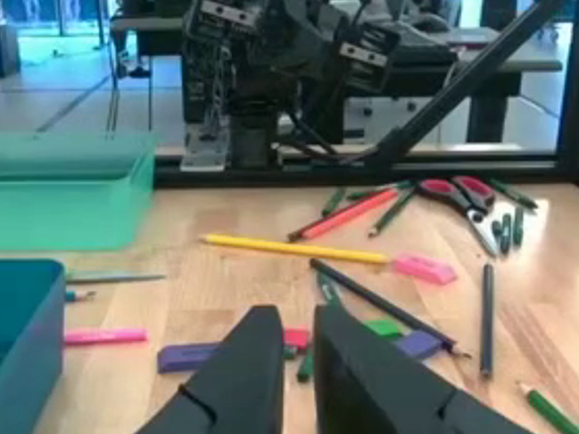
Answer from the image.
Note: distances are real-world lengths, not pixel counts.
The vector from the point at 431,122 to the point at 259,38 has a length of 11 in.
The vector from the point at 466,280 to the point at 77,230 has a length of 13 in.
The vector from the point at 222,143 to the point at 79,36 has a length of 192 in.
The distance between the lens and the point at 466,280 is 22 in.
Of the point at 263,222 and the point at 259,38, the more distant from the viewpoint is the point at 263,222.
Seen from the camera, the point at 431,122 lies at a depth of 30 in.
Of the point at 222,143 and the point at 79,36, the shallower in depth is the point at 222,143.
